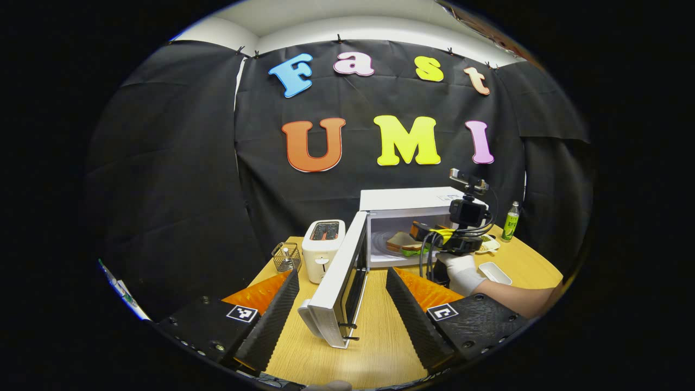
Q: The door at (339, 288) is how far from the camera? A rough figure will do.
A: Approx. 17 cm.
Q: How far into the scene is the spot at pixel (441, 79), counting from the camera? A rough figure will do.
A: Approx. 67 cm.
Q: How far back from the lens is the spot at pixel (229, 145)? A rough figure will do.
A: Approx. 66 cm.
